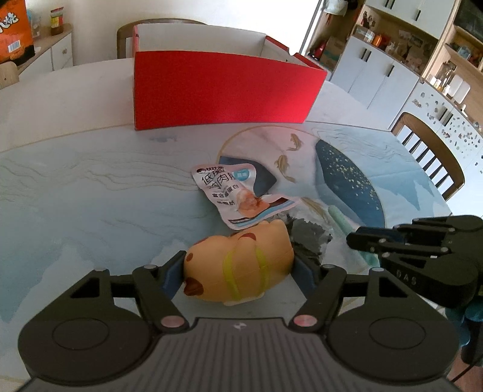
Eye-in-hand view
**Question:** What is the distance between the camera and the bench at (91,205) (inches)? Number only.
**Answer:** 7

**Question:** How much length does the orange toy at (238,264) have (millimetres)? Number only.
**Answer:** 67

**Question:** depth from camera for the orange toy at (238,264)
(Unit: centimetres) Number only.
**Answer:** 12

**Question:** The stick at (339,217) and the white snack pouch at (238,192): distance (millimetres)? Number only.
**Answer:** 131

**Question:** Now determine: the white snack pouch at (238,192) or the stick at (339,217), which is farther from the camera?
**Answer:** stick

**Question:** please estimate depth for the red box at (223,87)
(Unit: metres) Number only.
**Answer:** 0.26

